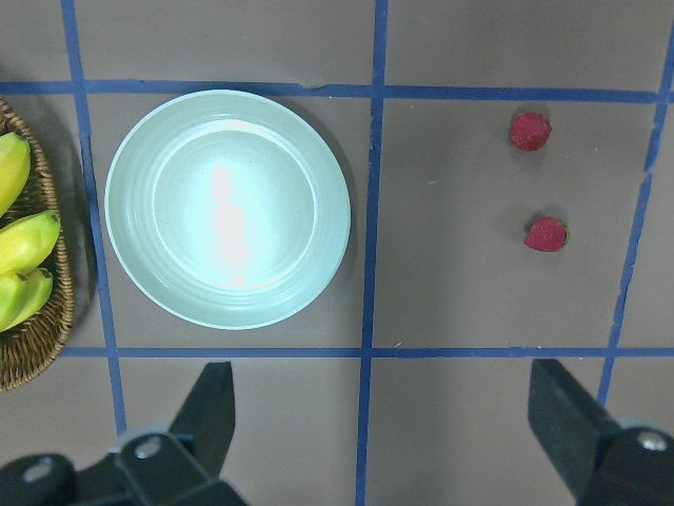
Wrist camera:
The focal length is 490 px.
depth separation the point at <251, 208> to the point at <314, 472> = 9.2 centimetres
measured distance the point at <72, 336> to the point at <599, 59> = 51.5 centimetres
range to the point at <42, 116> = 39.3 centimetres
